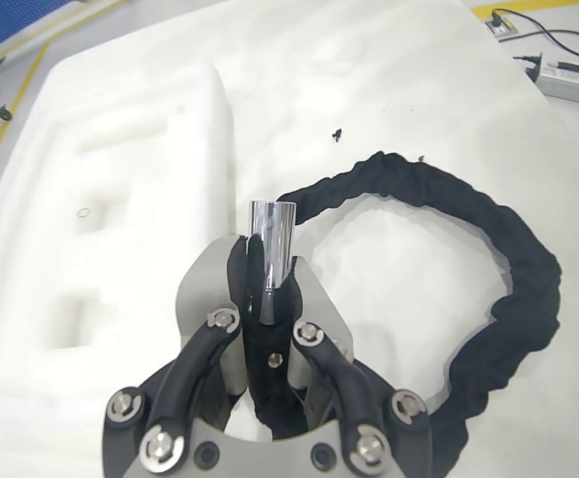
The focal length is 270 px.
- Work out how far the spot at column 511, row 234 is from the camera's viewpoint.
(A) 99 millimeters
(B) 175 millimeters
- (B)
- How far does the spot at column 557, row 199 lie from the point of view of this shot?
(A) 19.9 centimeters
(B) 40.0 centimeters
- (A)
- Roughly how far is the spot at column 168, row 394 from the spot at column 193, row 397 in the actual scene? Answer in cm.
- 0.7 centimeters
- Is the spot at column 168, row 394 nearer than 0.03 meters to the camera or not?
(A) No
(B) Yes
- (A)
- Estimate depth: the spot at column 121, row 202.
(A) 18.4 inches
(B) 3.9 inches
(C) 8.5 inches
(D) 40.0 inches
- (C)
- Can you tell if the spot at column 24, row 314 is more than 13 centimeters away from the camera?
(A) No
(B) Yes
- (B)
